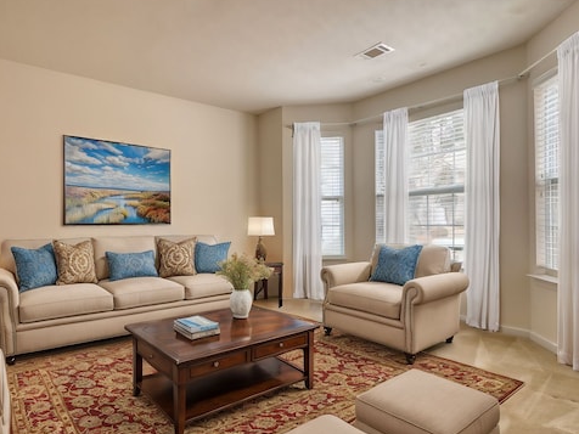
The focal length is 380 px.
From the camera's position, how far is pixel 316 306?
16.7 ft

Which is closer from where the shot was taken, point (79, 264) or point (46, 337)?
point (46, 337)

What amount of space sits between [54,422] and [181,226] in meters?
3.15

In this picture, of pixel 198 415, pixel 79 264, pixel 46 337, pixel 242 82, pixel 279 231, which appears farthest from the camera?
pixel 279 231

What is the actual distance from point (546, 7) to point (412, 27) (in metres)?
1.03

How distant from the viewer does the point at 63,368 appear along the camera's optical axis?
2.99m

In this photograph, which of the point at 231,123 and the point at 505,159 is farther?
the point at 231,123

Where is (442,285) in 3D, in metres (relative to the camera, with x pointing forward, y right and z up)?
(3.19, 1.27, -0.57)

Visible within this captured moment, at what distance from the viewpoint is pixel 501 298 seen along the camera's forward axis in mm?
3924

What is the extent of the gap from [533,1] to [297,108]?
10.4 feet

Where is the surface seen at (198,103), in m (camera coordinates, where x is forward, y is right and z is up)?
(5.39, -1.27, 1.58)

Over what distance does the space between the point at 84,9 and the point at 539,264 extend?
4490 mm

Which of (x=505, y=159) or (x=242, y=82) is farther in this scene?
(x=242, y=82)

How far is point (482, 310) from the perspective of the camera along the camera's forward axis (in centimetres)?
398

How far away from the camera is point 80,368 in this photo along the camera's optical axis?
299 cm

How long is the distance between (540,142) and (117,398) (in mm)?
4108

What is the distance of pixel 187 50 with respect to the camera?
12.3 feet

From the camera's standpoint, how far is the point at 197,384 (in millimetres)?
2459

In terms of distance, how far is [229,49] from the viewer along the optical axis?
3746mm

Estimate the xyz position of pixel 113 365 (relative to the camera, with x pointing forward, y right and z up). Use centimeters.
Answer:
(306, -141, -119)

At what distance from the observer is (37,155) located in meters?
4.09

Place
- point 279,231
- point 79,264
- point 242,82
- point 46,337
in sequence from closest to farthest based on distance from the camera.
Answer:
point 46,337 < point 79,264 < point 242,82 < point 279,231

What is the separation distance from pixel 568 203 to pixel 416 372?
2.09 metres
